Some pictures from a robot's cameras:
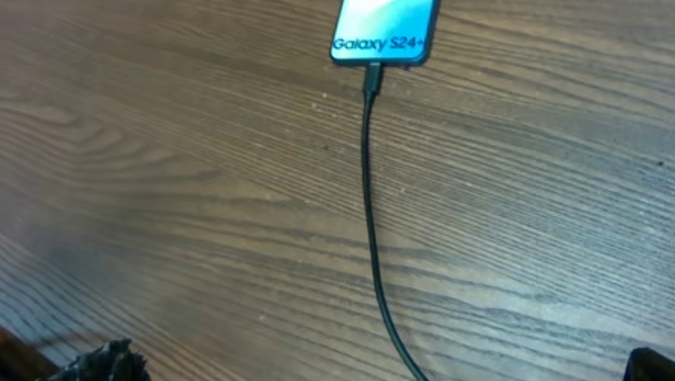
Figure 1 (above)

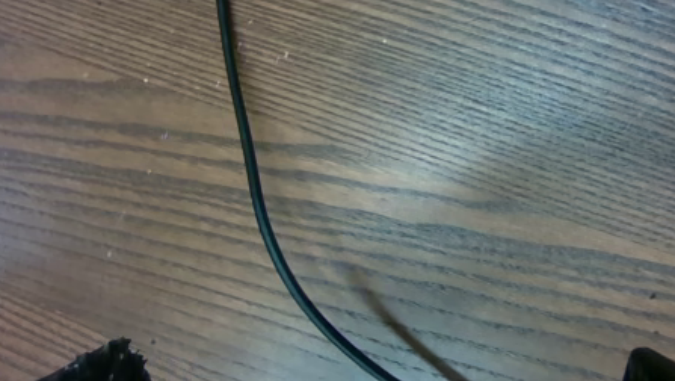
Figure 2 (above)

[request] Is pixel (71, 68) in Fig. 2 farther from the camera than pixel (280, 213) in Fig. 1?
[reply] No.
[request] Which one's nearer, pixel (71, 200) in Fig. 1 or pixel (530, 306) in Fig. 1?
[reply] Pixel (530, 306) in Fig. 1.
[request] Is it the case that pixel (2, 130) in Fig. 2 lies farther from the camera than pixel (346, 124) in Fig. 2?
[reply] Yes.
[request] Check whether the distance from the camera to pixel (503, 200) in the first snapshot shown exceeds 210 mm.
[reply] Yes.
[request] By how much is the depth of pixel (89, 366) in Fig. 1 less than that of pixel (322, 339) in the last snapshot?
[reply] 130 mm.
